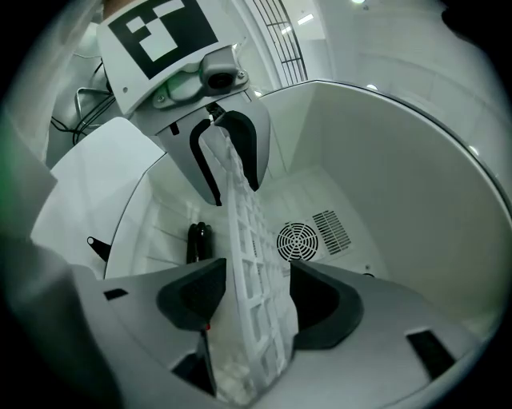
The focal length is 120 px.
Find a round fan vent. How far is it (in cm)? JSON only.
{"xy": [298, 240], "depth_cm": 22.0}
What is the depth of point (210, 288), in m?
0.064
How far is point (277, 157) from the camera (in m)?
0.268
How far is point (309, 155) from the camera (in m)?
0.270
